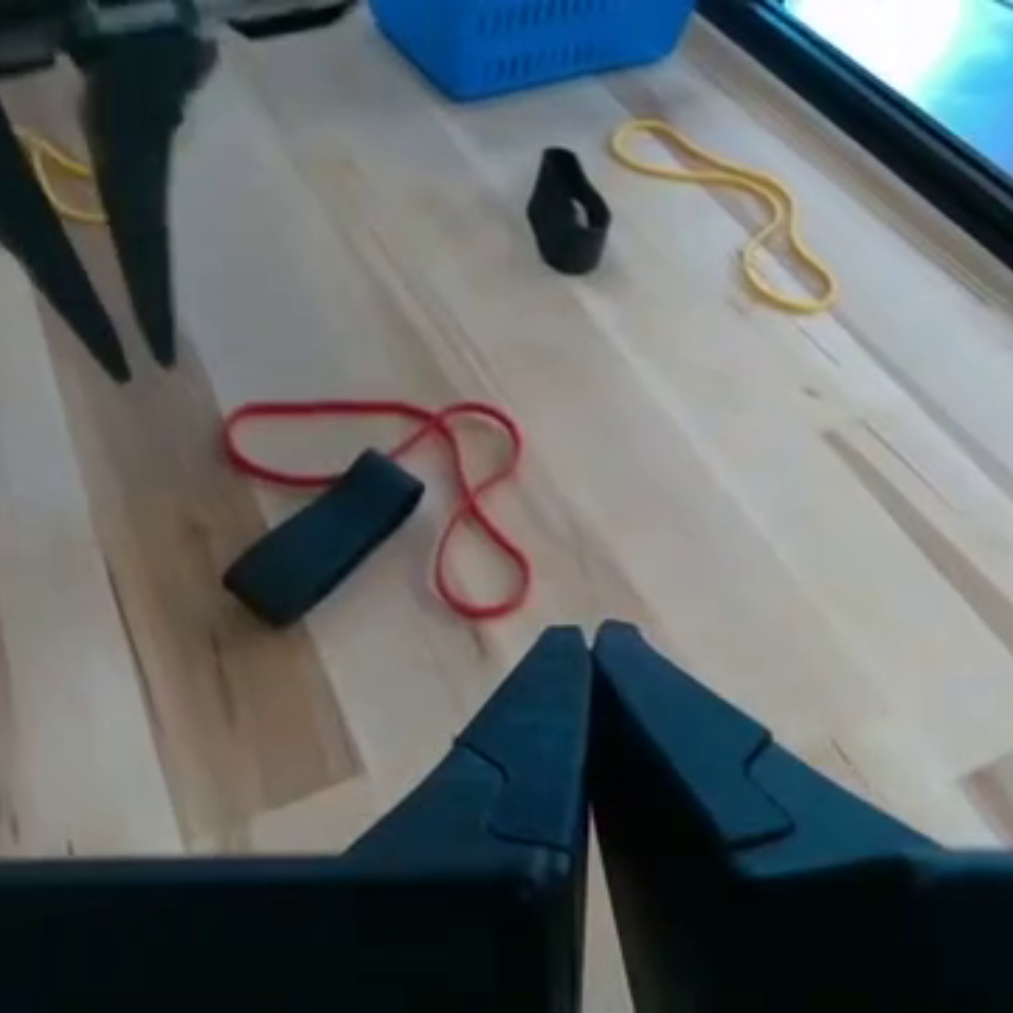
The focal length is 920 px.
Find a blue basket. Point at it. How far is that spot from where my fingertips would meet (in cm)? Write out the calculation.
Where the fingertips would meet: pixel (598, 660), depth ~ 10.9 cm
Blue basket: pixel (488, 46), depth ~ 39.4 cm
Ahead = object depth - fingertip depth = 39.4 - 10.9 = 28.5 cm
Right of the fingertips ~ -2.0 cm
Down from the fingertips ~ -21.7 cm
Distance = sqrt(ahead**2 + right**2 + down**2) = sqrt(28.5**2 + (-2.0)**2 + (-21.7)**2) = 35.9 cm
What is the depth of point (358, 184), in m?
0.366
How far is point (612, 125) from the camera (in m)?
0.415
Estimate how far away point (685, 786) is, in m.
0.066
